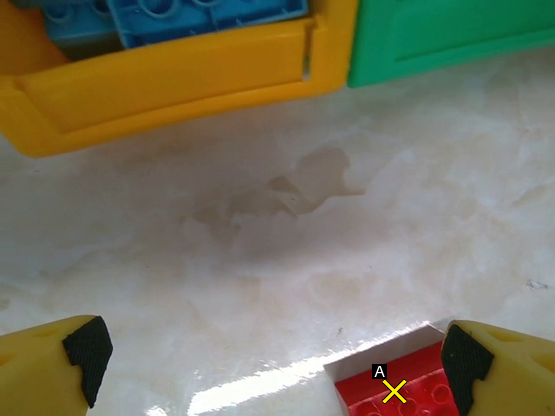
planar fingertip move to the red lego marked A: right 5.3 cm, down 6.5 cm
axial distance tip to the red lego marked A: 3.0 cm
